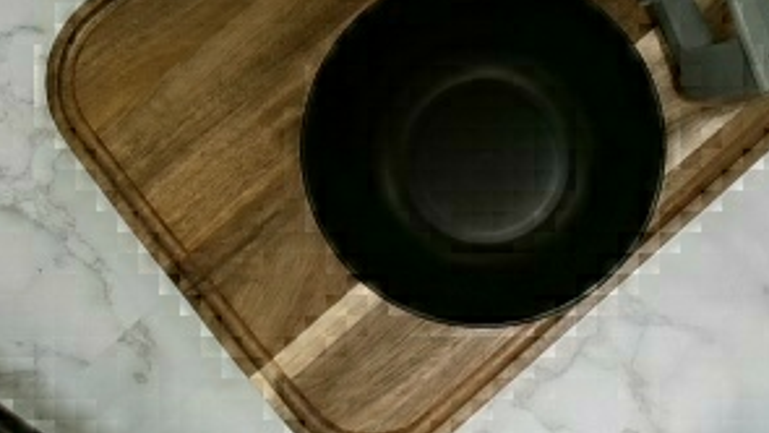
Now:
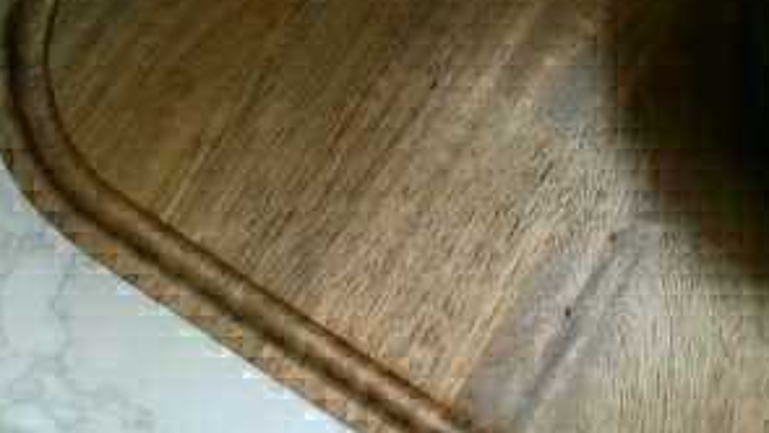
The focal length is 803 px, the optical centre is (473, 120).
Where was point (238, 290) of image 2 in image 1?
[119, 176]
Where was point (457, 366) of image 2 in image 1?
[198, 236]
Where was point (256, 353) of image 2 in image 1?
[117, 204]
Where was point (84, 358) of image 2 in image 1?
[56, 189]
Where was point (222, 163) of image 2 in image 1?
[131, 120]
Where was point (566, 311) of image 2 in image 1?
[254, 227]
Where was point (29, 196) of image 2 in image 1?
[52, 113]
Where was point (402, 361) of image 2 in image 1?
[176, 226]
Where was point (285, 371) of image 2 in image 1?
[126, 215]
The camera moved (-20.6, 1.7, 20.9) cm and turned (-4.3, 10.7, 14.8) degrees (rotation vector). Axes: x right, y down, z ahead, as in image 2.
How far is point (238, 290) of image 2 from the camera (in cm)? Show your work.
Same point in image 1: (119, 176)
Lens distortion: small
Corrected for the turn = (119, 176) rotated by (4.3, -10.7, -14.8) degrees = (-52, 237)
Parallax in x = -52 - 238 = -290 px
Pixels from centre = -52 - 473 = -525 px
Depth = (focal length × move right - pixels from centre × move ahead) / parallax = (803 × (-20.6) - (-525) × 20.9) / (-290) = (-16541.8 - (-10972.5)) / (-290) = -5569.3 / (-290) = 19.2 cm
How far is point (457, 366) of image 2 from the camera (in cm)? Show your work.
Same point in image 1: (198, 236)
Lens distortion: small
Corrected for the turn = (198, 236) rotated by (4.3, -10.7, -14.8) degrees = (58, 274)
Parallax in x = 58 - 457 = -399 px
Pixels from centre = 58 - 473 = -415 px
Depth = (focal length × move right - pixels from centre × move ahead) / parallax = (803 × (-20.6) - (-415) × 20.9) / (-399) = (-16541.8 - (-8673.5)) / (-399) = -7868.3 / (-399) = 19.7 cm
